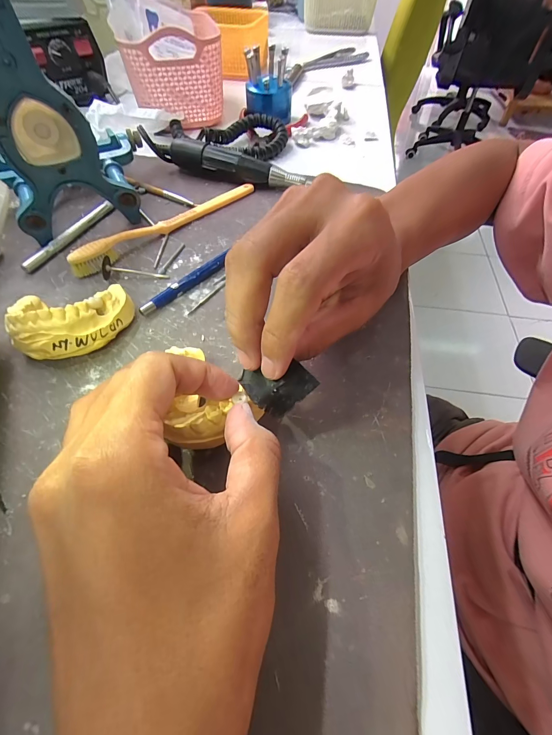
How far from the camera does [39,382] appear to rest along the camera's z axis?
19.4 cm

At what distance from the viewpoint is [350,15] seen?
771 mm

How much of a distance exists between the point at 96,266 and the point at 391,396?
0.232 metres

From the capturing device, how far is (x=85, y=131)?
226 millimetres

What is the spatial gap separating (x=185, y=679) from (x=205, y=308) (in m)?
0.195

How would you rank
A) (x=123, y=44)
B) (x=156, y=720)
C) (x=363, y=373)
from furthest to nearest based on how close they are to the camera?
(x=123, y=44)
(x=363, y=373)
(x=156, y=720)

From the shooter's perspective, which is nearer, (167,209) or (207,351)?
(207,351)

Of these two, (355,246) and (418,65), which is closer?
(355,246)

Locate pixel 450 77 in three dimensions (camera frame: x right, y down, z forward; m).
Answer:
(1.102, -1.835, 2.056)

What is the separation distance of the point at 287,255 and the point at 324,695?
169mm

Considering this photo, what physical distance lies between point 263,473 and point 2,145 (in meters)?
0.267

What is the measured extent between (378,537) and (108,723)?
0.373 feet

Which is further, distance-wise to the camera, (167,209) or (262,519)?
(167,209)

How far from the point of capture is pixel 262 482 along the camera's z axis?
0.394 feet

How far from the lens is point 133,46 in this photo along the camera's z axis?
1.131 ft

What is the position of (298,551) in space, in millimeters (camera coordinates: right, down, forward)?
(10, 83, 146)

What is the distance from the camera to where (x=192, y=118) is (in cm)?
41.1

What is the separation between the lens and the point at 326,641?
0.420ft

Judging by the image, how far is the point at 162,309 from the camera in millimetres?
230

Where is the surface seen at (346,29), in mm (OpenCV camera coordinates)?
(172, -824, 791)

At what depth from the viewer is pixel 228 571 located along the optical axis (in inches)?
3.80

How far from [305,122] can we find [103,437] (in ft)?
1.664

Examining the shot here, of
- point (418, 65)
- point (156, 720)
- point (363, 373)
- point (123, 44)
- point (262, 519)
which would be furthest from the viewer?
point (418, 65)
